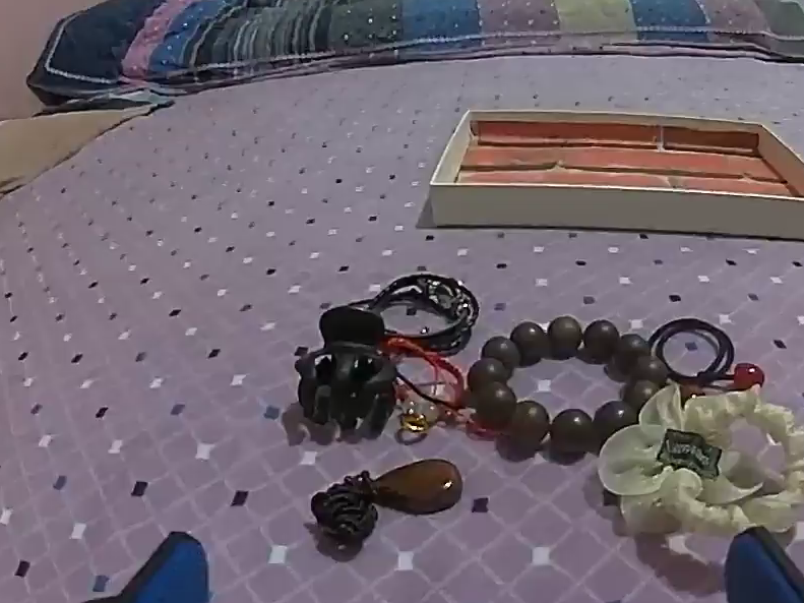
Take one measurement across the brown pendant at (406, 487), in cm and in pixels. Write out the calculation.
Physical size ≈ 3.9 cm
Opposite edges: (370, 487), (461, 487)
Size in the image = 461 − 370 = 91 px
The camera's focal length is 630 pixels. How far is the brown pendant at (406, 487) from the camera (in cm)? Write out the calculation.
Depth = focal length × physical size ÷ size in the image = 630 × 3.9 ÷ 91 = 27.0 cm
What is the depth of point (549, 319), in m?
0.354
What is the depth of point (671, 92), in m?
0.858
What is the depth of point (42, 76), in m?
1.164
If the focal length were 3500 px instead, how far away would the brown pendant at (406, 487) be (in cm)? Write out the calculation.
Depth = focal length × physical size ÷ size in the image = 3500 × 3.9 ÷ 91 = 150.0 cm
